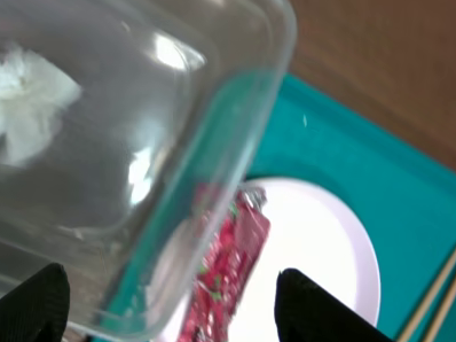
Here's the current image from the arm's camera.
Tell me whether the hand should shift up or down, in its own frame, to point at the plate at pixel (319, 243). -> Down
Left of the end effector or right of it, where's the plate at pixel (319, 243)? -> Right
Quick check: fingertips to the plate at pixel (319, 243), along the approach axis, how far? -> Approximately 6.4 in
